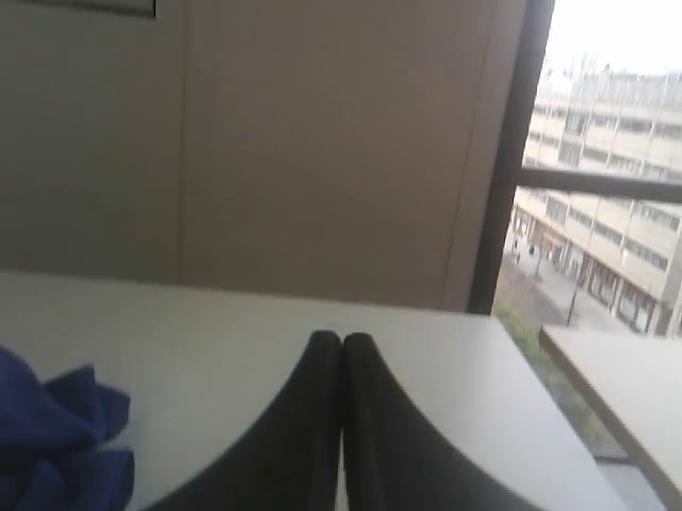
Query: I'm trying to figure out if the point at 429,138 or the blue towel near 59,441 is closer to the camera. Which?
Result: the blue towel near 59,441
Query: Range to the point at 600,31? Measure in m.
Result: 1.098 m
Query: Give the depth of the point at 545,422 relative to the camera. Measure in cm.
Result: 54.2 cm
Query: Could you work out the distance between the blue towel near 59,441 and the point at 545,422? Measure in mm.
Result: 443 mm
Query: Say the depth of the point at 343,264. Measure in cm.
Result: 107.7 cm
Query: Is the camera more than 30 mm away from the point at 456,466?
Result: yes
